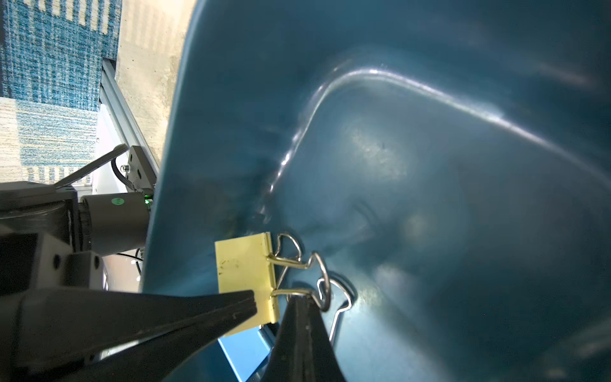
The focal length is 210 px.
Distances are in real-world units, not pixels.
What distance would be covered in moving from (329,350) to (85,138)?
24.19 inches

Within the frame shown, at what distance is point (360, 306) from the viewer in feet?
0.391

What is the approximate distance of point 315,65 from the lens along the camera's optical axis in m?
0.100

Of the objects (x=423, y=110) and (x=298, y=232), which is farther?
(x=298, y=232)

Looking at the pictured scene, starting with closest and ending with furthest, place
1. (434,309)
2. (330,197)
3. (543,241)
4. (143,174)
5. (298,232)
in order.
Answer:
(543,241), (434,309), (330,197), (298,232), (143,174)

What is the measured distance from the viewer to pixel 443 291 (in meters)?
0.088

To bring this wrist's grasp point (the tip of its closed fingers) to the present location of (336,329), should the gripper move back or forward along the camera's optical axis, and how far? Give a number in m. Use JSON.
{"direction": "forward", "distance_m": 0.034}

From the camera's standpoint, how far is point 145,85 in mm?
280

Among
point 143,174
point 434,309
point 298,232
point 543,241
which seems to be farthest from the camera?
point 143,174

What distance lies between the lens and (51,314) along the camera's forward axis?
0.204ft

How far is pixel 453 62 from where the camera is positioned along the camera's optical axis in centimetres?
7.4

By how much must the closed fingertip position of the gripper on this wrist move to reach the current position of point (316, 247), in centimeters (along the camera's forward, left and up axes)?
(4.0, -0.9, 1.7)

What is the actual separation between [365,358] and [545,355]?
7.3cm

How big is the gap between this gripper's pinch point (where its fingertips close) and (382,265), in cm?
4.4

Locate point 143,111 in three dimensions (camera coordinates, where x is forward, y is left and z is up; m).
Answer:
(0.291, 0.215, 0.098)

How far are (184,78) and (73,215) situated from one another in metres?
0.221

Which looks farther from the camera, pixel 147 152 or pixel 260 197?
pixel 147 152

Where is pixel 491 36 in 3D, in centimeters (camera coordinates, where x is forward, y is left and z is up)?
(6.5, -5.8, 4.3)

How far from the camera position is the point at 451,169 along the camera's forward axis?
3.12 inches

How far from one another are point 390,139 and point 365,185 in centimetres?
2.2

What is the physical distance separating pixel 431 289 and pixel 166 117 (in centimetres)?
28.8

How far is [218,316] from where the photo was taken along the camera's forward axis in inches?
3.78

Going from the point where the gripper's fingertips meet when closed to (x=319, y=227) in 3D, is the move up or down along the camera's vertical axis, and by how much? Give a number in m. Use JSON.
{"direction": "up", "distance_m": 0.029}

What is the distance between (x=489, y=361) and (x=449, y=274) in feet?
0.104

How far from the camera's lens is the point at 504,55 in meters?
0.064

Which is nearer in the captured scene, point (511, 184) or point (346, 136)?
point (511, 184)

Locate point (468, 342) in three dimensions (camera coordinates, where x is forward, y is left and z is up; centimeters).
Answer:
(8.5, -6.6, -5.7)
